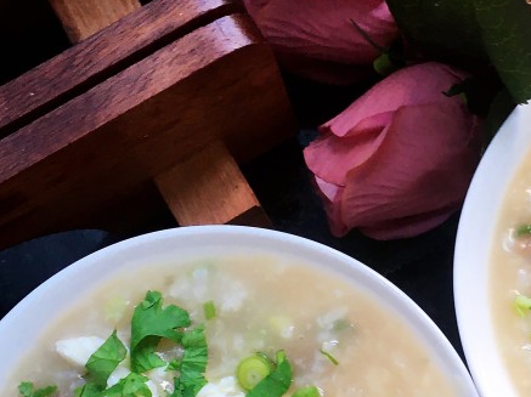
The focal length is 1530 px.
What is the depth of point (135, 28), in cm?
38.4
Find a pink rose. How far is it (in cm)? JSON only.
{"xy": [397, 156], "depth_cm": 40.5}
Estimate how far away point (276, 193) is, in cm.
45.2
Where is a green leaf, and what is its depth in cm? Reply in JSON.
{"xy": [468, 6], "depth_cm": 37.9}
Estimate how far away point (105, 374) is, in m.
0.384
